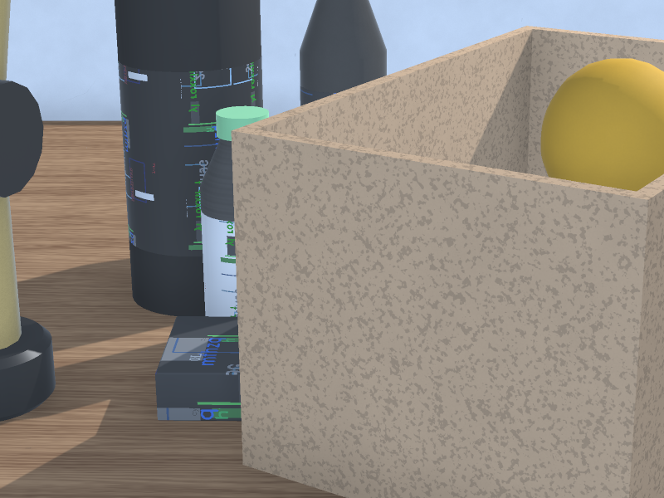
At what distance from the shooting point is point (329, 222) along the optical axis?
0.633 metres

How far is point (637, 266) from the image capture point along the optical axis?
55.5 cm

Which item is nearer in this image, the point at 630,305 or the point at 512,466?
the point at 630,305

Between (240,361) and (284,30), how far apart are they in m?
0.705

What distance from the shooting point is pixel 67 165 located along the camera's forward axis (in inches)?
47.95

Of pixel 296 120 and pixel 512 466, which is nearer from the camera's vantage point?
pixel 512 466

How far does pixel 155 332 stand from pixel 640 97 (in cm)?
32.6

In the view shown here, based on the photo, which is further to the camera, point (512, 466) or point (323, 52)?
point (323, 52)

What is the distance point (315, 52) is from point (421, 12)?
1.301 ft

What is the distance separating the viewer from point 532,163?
2.956 feet

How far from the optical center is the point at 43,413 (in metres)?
0.763

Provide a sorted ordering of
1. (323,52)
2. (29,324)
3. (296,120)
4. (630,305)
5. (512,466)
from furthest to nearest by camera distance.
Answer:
(323,52)
(29,324)
(296,120)
(512,466)
(630,305)

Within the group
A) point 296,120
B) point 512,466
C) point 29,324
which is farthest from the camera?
point 29,324

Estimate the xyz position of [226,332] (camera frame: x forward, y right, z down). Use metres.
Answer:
(0.794, -0.059, 0.046)

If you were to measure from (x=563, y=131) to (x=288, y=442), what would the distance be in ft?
0.701

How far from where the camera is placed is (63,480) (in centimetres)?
69.3

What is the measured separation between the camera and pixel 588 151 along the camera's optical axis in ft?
2.386

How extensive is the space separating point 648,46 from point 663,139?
5.09 inches

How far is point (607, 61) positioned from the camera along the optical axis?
74.8 cm

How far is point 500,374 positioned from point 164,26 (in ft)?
1.102

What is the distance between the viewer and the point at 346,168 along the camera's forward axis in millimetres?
620

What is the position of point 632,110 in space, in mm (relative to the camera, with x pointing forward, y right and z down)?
(721, 152, -70)

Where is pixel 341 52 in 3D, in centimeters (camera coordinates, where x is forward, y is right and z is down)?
(95.0, 0.6, -13.1)
